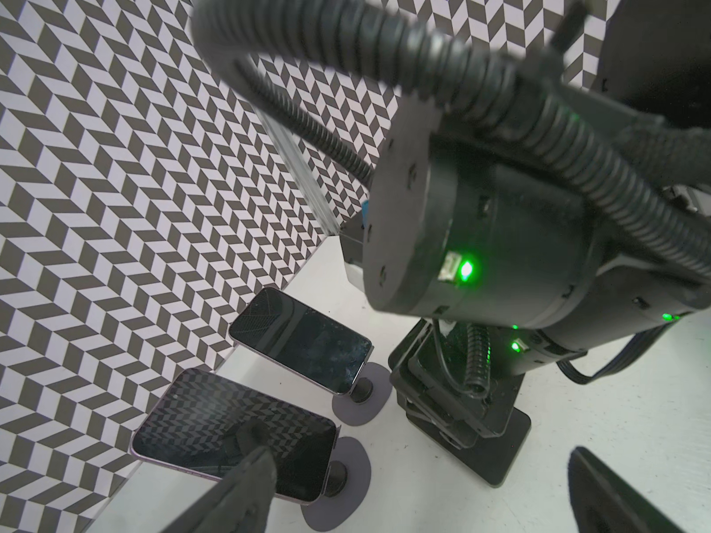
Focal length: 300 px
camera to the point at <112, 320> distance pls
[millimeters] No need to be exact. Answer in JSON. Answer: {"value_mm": 514}
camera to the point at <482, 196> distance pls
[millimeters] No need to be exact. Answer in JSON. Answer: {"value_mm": 68}
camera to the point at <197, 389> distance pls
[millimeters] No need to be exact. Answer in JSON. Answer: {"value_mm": 278}
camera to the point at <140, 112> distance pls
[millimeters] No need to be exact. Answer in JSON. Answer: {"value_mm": 556}
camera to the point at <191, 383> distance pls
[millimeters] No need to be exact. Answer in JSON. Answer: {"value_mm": 280}
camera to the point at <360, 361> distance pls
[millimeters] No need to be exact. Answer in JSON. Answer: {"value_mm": 350}
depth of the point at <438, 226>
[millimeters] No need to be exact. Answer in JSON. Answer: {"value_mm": 67}
